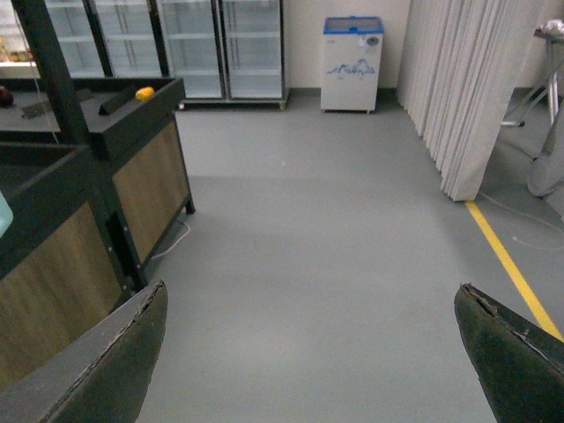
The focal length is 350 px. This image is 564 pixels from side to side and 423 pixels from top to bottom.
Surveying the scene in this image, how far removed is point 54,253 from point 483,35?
1.906 m

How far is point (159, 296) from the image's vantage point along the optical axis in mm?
94

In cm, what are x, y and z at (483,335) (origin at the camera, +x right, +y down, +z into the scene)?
(5.0, 3.0, 8.7)

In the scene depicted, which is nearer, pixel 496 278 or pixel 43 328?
pixel 43 328

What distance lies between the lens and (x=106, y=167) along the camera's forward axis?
1095 millimetres

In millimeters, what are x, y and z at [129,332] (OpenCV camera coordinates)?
(-34, 26, 78)

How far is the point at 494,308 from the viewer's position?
3.36 inches

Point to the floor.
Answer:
[309, 221]

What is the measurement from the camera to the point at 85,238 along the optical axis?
39.70 inches

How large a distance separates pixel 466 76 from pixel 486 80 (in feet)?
0.826

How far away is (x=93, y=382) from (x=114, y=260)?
3.994 ft

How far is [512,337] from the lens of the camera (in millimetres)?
78

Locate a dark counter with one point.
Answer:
(140, 177)

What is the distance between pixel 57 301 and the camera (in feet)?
2.972

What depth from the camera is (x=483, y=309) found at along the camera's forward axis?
0.087 meters

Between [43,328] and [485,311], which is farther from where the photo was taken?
[43,328]

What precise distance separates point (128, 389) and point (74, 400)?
19 mm

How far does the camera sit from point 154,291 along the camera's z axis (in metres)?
0.092

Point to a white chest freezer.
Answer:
(353, 61)

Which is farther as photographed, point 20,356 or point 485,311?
point 20,356

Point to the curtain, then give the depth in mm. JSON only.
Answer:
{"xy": [467, 89], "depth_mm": 1767}
